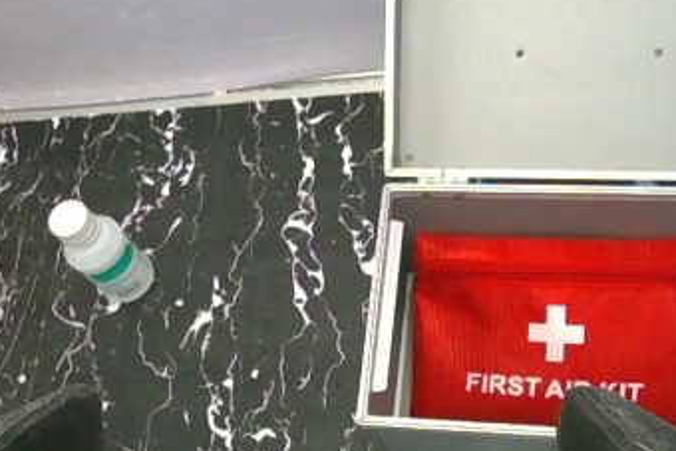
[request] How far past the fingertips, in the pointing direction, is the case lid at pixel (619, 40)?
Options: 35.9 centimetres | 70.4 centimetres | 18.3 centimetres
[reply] 35.9 centimetres
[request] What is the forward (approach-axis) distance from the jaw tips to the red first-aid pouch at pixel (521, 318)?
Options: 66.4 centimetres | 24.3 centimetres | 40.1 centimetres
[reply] 24.3 centimetres
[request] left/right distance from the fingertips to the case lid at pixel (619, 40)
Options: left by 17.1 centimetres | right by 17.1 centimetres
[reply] right by 17.1 centimetres
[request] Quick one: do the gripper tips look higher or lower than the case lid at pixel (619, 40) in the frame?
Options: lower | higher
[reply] lower
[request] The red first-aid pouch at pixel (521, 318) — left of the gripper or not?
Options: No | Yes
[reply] No
